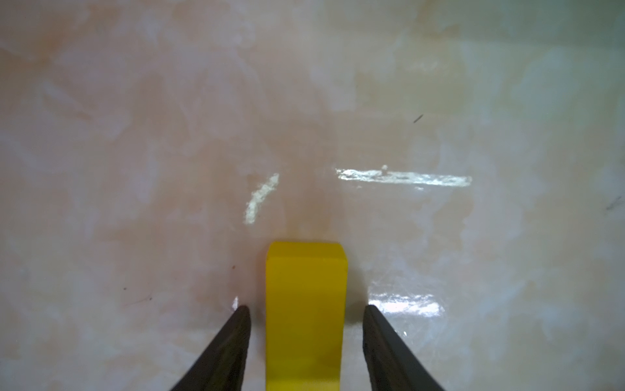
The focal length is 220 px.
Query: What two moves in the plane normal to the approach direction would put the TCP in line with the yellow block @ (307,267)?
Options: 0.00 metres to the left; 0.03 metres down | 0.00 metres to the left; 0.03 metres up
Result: 0.00 metres to the left; 0.03 metres up
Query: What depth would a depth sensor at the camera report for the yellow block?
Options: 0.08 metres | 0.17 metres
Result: 0.08 metres
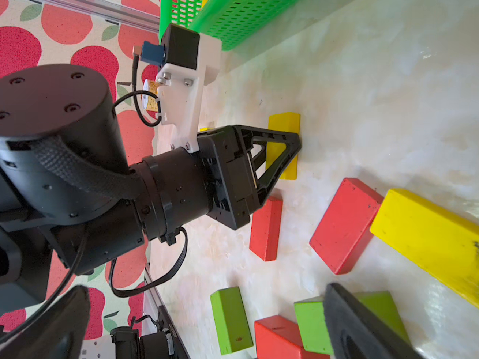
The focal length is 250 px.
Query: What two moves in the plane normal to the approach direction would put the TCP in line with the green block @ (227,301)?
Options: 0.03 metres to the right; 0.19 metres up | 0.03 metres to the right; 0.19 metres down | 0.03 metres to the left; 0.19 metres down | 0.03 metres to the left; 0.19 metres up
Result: 0.03 metres to the right; 0.19 metres down
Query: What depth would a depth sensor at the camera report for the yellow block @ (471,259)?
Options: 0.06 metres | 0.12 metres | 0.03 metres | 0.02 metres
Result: 0.12 metres
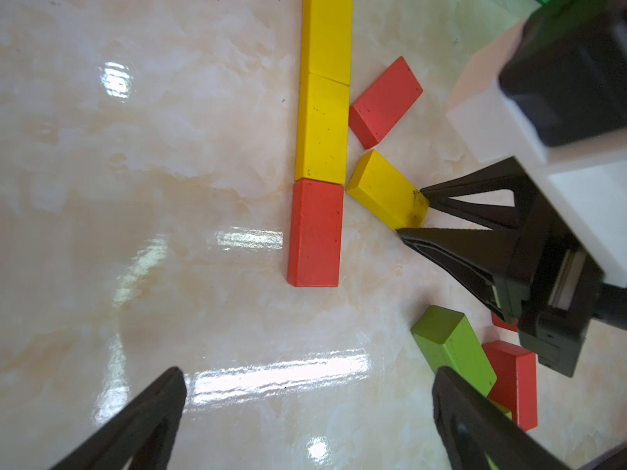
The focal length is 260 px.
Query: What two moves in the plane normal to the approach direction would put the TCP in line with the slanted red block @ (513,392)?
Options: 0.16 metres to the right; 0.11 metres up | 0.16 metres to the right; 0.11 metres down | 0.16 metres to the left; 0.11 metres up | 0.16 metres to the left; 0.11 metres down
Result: 0.16 metres to the right; 0.11 metres down
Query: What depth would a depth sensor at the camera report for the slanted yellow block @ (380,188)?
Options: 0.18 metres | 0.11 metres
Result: 0.18 metres
